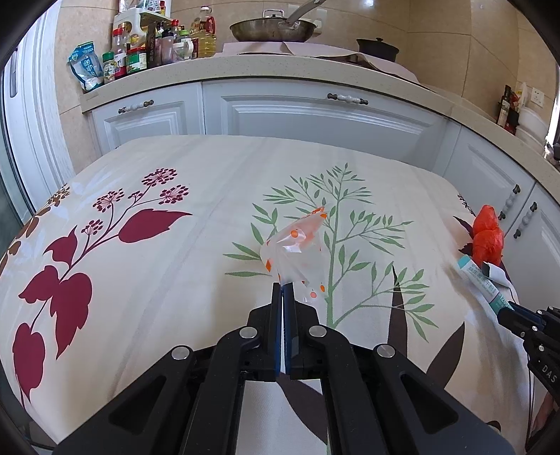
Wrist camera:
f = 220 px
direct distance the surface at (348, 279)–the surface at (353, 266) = 1.4 cm
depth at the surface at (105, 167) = 31.9 cm
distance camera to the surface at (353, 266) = 17.5 cm
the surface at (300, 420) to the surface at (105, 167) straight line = 48.8 cm
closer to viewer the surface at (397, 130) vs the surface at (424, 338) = the surface at (424, 338)
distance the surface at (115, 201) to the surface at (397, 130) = 74.3 cm
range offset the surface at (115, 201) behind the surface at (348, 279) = 6.7 cm
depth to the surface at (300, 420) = 8.7 cm
